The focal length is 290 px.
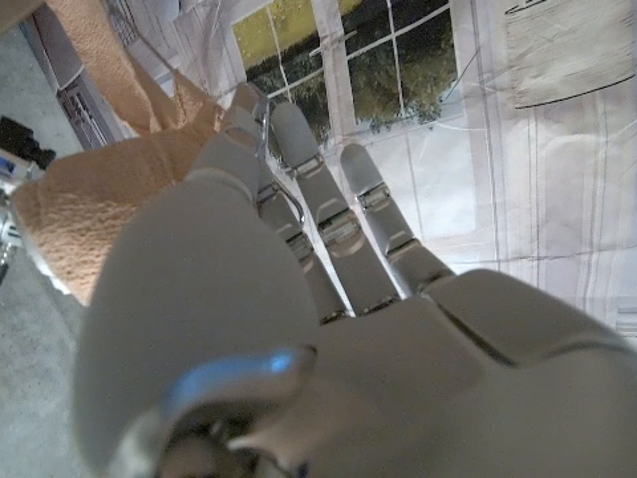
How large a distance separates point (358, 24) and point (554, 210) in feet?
1.225

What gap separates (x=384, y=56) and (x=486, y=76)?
0.141 meters

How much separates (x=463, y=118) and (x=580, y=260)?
251mm

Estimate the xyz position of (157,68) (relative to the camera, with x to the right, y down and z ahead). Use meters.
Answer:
(-0.355, -0.342, 0.628)

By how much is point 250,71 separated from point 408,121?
308 millimetres

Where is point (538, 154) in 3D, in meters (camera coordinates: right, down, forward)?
(0.284, -0.100, 0.411)

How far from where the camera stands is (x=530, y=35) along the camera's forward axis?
0.385 m

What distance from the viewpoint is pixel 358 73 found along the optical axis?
0.475 meters

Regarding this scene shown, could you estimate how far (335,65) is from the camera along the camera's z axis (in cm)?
49.1

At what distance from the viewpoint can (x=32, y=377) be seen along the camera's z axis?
2.276 ft

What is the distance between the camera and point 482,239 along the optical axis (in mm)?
477

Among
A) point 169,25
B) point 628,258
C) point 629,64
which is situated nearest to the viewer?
point 629,64

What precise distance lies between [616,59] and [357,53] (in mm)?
306

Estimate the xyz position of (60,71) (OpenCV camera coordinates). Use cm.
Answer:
(-62.8, -37.4, 67.8)

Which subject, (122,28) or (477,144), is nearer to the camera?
(477,144)

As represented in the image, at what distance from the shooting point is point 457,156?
437 millimetres

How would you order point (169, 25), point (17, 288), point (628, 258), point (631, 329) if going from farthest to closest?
1. point (17, 288)
2. point (169, 25)
3. point (631, 329)
4. point (628, 258)

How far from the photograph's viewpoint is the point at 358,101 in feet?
1.578

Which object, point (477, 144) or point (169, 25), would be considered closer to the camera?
point (477, 144)

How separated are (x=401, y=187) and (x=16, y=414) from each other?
1008 millimetres

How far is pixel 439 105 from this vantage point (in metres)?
0.430

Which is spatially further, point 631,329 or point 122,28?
point 122,28

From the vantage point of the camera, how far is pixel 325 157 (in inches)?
20.32
